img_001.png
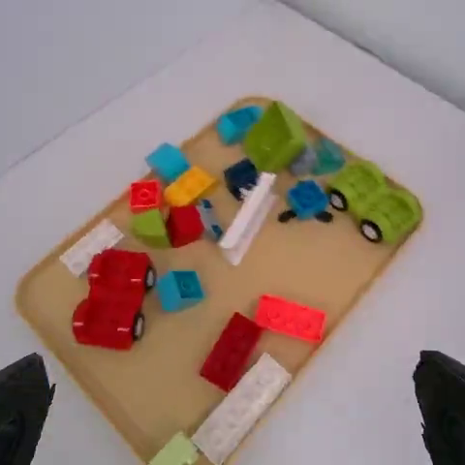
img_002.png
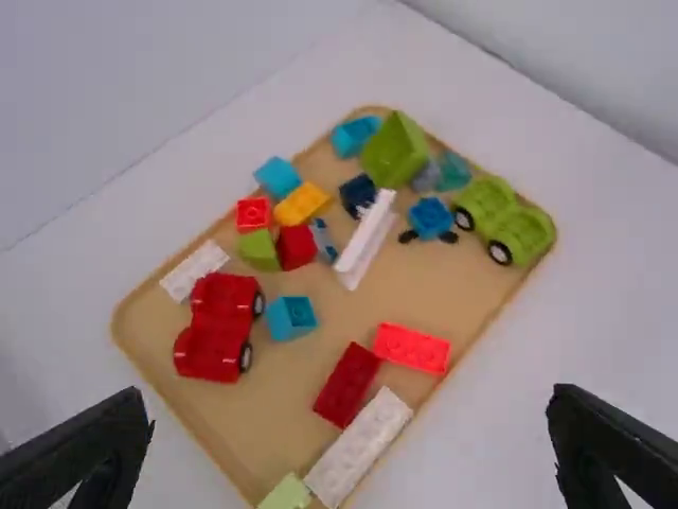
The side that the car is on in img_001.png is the right.
